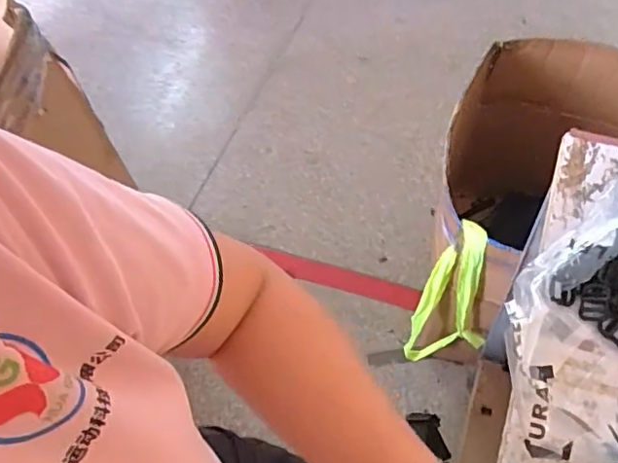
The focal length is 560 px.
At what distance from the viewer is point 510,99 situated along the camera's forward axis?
3.911 feet

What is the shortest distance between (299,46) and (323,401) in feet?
5.163

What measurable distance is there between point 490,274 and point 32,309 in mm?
766

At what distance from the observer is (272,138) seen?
1.666 m

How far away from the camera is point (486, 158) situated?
1345mm

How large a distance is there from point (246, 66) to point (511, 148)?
0.889 m

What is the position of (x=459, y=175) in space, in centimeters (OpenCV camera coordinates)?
(39.5, -14.0, 141.5)

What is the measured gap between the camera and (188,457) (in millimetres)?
285

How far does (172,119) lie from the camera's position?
1732mm

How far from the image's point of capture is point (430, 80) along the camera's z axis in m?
1.707

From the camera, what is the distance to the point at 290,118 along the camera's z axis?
1.680 metres

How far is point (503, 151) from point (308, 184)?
524 mm

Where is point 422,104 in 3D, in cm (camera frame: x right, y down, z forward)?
(34.8, -37.0, 166.5)

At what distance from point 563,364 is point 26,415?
0.432 metres

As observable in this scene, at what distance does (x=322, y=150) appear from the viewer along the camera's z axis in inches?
63.25

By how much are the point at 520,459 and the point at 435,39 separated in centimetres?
150.6

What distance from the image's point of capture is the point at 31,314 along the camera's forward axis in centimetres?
22.1

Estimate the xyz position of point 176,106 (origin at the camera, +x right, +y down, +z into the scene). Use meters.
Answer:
(-0.373, -0.360, 1.753)

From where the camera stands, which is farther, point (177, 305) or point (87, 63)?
point (87, 63)
